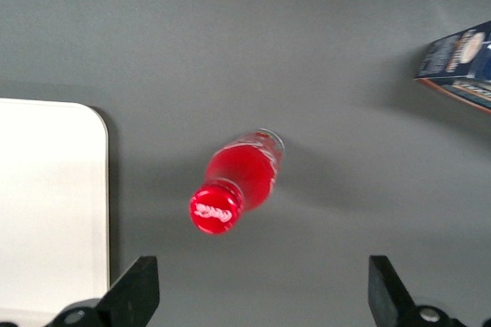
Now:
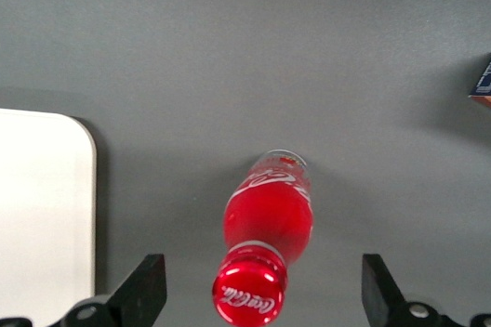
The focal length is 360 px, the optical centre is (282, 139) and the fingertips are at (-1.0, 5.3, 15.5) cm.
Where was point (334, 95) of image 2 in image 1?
[302, 82]
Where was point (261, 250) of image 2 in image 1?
[226, 183]
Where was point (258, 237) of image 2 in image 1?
[226, 178]
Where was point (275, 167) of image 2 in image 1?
[248, 137]
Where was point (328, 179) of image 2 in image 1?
[300, 152]
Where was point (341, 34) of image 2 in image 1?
[306, 31]
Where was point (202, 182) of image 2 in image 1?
[195, 157]
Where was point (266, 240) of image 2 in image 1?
[232, 179]
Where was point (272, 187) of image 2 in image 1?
[241, 148]
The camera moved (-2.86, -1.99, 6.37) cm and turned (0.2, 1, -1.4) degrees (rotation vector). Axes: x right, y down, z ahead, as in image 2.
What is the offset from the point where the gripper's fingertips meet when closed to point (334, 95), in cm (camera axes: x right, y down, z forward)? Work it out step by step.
Match in image 1: (302, 82)
Lens distortion: small
Without the rotation = (302, 82) rotated by (-0.2, -1, 1.4) degrees = (297, 84)
Shift in x = 297 - 334 = -37 px
Pixels from centre = 297 - 282 = 15 px
Depth = (focal length × move right - pixels from centre × move ahead) / shift = (360 × (-2.86) - 15 × 6.37) / (-37) = (-1029.6 - 95.55) / (-37) = -1125.15 / (-37) = 30.4 cm
Right of the camera = (x - centre x) × depth / focal length = (334 - 282) × 30.4 / 360 = 4.4 cm
Down from the camera = (y - centre y) × depth / focal length = (95 - 139) × 30.4 / 360 = -3.7 cm
From the fingertips = (right, down, depth) - fingertips = (4.4, -3.7, 30.4) - (-1.0, 5.3, 15.5) = (5.4, -9.0, 14.9) cm
Between the fingers? no
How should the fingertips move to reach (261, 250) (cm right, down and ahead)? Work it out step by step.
Match in image 1: (226, 183)
Lens distortion: small
Without the rotation = (226, 183) rotated by (-0.2, -1, 1.4) degrees = (218, 183)
Shift in y = 183 - 250 = -67 px
Pixels from centre = 183 - 139 = 44 px
Depth = (focal length × move down - pixels from centre × move ahead) / shift = (360 × (-1.99) - 44 × 6.37) / (-67) = (-716.4 - 280.28) / (-67) = -996.68 / (-67) = 14.9 cm
Right of the camera = (x - centre x) × depth / focal length = (261 - 282) × 14.9 / 360 = -0.9 cm
Down from the camera = (y - centre y) × depth / focal length = (250 - 139) × 14.9 / 360 = 4.6 cm
From the fingertips = (right, down, depth) - fingertips = (-0.9, 4.6, 14.9) - (-1.0, 5.3, 15.5) = (0.1, -0.7, -0.6) cm
Between the fingers? yes
